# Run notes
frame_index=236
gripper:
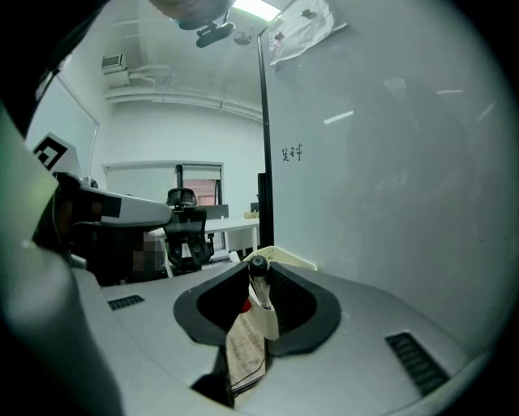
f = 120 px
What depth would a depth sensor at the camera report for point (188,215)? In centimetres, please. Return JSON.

{"value_cm": 121}

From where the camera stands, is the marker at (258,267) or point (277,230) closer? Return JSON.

{"value": "marker at (258,267)"}

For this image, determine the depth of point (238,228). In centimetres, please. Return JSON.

{"value_cm": 176}

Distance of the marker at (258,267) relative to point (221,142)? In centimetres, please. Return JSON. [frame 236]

{"value_cm": 257}

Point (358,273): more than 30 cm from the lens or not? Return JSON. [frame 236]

{"value": false}

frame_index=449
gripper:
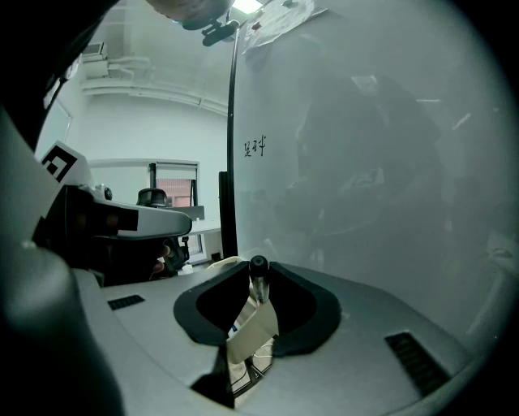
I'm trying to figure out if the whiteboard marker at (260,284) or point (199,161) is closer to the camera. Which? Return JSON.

{"value": "whiteboard marker at (260,284)"}

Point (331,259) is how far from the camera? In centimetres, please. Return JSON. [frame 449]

{"value_cm": 11}

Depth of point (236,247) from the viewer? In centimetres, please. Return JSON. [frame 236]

{"value_cm": 243}

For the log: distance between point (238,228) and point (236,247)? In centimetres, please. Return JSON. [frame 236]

{"value_cm": 87}

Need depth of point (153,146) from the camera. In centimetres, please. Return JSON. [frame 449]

{"value_cm": 155}

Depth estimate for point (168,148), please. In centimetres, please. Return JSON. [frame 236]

{"value_cm": 175}

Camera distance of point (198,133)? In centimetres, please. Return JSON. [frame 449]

{"value_cm": 198}

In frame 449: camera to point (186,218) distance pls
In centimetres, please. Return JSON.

{"value_cm": 12}

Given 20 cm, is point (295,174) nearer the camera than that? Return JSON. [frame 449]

{"value": true}

